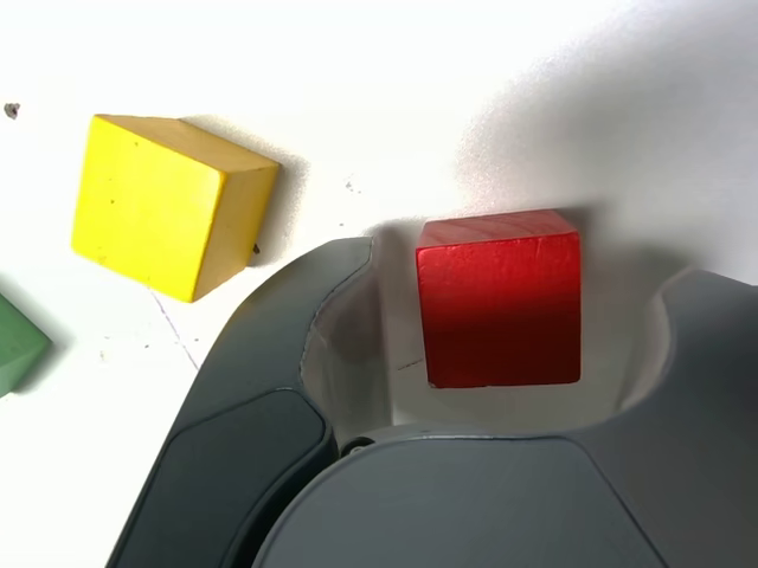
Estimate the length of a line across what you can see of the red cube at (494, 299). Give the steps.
True span ≈ 3.9 cm
Endpoints: (419, 303), (580, 295)
Apparent span = √((580 - 419)² + (303 - 295)²) = 161 px
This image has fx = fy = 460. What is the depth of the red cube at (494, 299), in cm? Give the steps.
Distance = focal length · true span / apparent span = 460 · 3.9 / 161 = 11.1 cm
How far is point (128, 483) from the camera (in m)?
0.213
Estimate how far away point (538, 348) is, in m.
0.117
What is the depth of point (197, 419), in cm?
7.2
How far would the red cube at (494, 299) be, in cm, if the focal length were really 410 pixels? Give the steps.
Distance = focal length · true span / apparent span = 410 · 3.9 / 161 = 9.9 cm
